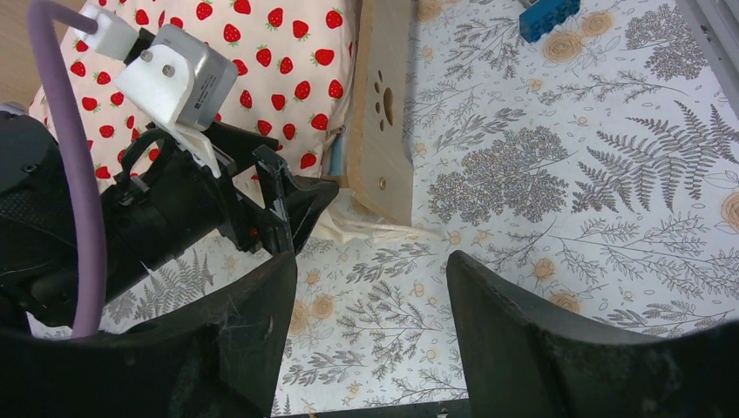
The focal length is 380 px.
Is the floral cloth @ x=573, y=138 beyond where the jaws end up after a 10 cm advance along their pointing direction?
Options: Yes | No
Yes
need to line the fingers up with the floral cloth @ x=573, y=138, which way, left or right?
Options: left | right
right
